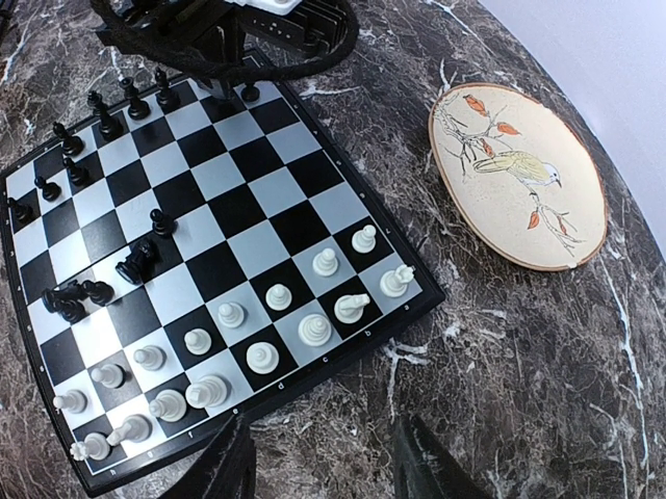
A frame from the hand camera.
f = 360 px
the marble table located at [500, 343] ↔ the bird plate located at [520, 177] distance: 6.0 inches.
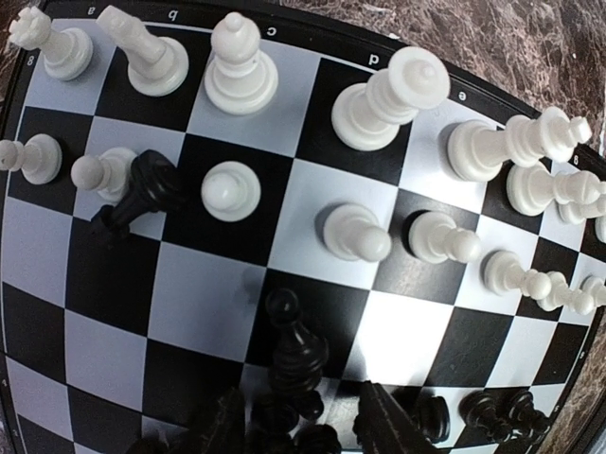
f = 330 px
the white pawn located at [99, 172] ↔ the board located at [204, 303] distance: 1.9 inches.
